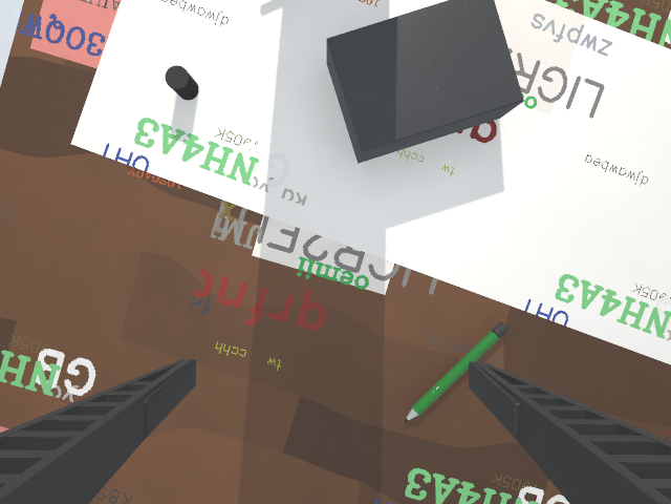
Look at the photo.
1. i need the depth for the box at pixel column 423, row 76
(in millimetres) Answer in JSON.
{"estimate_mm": 243}
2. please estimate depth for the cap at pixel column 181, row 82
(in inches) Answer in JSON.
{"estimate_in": 10.1}
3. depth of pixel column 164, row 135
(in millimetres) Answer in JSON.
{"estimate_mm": 277}
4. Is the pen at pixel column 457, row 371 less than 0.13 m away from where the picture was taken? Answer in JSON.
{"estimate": false}
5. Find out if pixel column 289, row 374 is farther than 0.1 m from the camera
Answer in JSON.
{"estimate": true}
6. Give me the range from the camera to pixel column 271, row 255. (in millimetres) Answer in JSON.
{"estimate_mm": 281}
